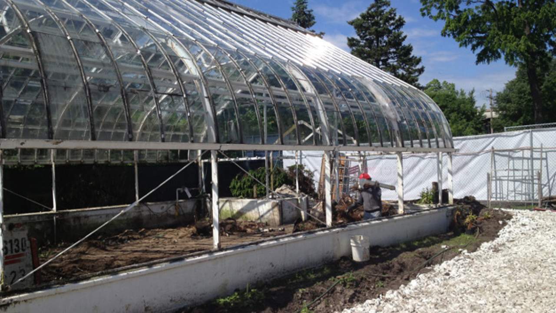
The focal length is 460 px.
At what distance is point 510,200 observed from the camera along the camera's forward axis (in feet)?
56.9

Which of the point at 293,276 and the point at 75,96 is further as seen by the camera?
the point at 293,276

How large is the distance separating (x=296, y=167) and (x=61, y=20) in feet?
29.9

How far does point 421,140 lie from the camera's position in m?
13.2

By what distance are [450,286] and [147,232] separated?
8.16 metres

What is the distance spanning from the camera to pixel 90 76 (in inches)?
262

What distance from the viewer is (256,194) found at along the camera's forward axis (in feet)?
48.8

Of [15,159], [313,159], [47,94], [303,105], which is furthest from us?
[313,159]

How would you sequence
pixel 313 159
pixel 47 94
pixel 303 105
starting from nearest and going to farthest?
pixel 47 94
pixel 303 105
pixel 313 159

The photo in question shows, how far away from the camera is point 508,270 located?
28.7ft

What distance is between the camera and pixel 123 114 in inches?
272

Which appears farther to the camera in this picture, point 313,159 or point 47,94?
point 313,159

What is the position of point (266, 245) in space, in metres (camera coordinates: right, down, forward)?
(-0.20, 1.58, 8.20)

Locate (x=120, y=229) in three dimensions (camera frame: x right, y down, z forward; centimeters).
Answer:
(-444, 206, 1311)

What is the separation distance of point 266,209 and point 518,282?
7.28m

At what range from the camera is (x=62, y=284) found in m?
5.76

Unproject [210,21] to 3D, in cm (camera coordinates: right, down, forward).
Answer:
(-176, -354, 1216)

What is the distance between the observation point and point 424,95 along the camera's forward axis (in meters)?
15.4

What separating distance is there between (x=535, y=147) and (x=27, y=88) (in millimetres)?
16342

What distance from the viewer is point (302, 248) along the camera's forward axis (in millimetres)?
8984

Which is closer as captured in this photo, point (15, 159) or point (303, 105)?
point (303, 105)

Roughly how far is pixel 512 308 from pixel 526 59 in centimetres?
2230

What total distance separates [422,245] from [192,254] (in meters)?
6.59
